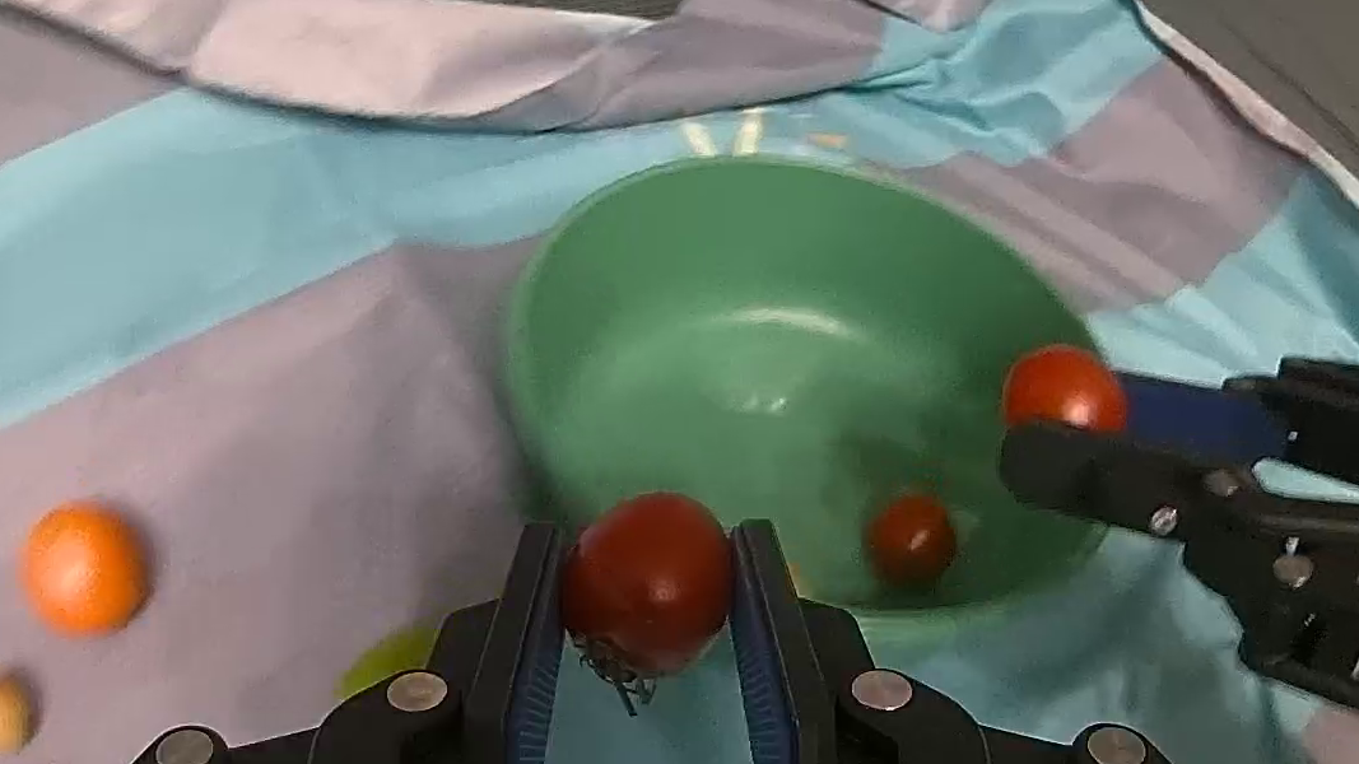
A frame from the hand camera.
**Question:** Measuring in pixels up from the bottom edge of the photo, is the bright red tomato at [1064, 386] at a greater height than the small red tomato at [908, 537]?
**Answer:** yes

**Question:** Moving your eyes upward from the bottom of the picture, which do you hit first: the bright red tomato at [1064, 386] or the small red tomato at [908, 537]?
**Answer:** the small red tomato

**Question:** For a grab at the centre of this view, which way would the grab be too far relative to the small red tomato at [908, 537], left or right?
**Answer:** left

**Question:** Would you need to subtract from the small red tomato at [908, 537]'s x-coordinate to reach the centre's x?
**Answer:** yes

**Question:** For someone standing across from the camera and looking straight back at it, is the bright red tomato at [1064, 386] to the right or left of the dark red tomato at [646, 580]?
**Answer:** left

